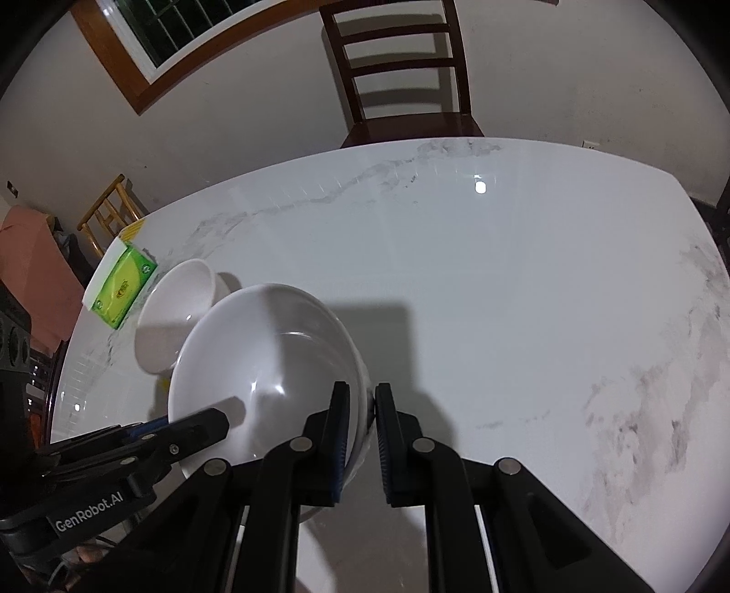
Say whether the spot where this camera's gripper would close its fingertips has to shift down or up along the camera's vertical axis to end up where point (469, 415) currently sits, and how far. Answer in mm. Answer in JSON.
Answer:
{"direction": "down", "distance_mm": 30}

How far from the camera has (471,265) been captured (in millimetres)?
217

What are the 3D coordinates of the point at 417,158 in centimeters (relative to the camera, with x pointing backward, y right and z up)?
(-30.3, 7.1, 19.5)

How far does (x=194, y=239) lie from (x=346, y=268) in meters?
0.279

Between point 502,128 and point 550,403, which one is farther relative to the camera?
point 502,128

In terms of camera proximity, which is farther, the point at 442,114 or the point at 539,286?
the point at 442,114

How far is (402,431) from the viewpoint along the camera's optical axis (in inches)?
3.43

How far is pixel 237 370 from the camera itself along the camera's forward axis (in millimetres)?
157

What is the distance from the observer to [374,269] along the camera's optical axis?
9.52 inches

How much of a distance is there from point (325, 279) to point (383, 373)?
10.3cm

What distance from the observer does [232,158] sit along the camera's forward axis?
3.010 feet

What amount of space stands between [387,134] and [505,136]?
1.565ft

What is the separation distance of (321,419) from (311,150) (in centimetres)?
105.1

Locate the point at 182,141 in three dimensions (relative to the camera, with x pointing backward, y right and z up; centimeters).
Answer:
(-81.7, -73.6, 72.0)

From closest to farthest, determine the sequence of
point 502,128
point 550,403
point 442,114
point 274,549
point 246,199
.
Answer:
point 274,549, point 550,403, point 246,199, point 442,114, point 502,128

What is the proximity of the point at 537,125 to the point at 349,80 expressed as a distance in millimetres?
651

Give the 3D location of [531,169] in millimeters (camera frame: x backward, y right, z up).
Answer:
(-250, 200, 172)

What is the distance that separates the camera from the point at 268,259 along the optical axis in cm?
28.6

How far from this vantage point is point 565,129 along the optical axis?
62.7 cm

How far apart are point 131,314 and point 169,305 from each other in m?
0.196

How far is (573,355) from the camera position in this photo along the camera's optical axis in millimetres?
160

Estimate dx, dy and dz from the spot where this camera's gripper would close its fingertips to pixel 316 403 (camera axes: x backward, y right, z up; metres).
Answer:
(-0.028, -0.027, -0.015)

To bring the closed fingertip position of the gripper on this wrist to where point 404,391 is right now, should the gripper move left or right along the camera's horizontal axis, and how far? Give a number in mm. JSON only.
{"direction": "right", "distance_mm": 30}

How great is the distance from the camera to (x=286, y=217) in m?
0.313

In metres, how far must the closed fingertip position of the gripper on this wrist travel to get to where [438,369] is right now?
0.079

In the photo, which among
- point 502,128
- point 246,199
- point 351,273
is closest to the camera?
point 351,273

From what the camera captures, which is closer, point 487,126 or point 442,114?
point 442,114
